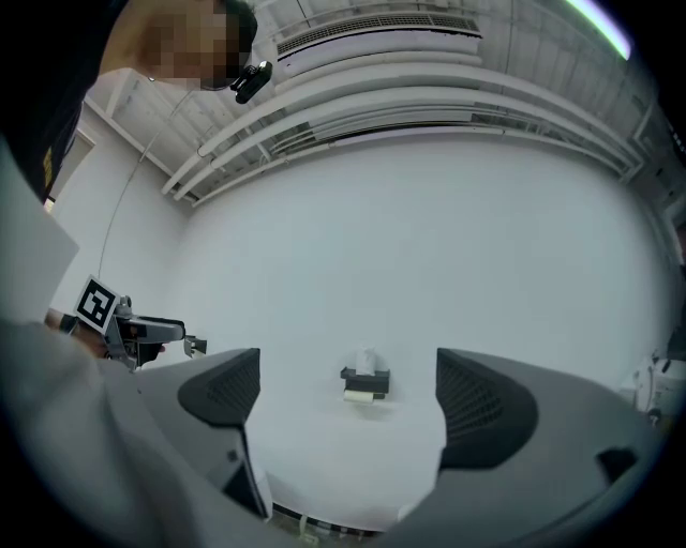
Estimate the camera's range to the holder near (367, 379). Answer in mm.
454 mm
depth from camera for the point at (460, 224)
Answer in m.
0.614 m
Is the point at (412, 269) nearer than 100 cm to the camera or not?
Yes
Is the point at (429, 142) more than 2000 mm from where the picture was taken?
No
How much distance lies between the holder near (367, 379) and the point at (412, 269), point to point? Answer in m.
0.436 m
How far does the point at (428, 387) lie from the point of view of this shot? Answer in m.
0.462 m
